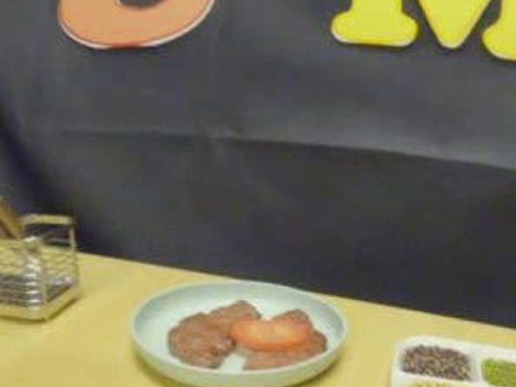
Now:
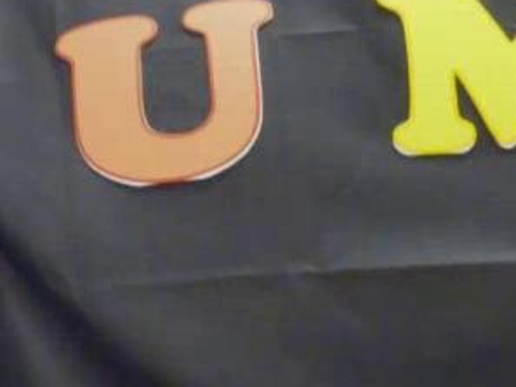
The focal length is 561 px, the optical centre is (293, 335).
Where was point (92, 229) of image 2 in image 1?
[51, 82]
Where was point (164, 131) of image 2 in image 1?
[129, 4]
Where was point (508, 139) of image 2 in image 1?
[450, 39]
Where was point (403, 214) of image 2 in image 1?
[331, 97]
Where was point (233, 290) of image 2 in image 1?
[155, 150]
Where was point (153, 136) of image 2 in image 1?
[119, 8]
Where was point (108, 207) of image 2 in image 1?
[68, 64]
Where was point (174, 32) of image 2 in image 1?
out of view
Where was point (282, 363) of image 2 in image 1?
[185, 226]
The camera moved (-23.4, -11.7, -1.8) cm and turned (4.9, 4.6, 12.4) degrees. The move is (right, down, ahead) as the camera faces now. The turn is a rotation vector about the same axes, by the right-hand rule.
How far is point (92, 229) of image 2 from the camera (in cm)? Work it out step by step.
Match in image 1: (51, 82)
Lens distortion: too large to triangulate
Estimated depth ≈ 76.3 cm
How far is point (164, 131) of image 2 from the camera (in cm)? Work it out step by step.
Match in image 1: (129, 4)
Lens distortion: too large to triangulate
Estimated depth ≈ 71.7 cm
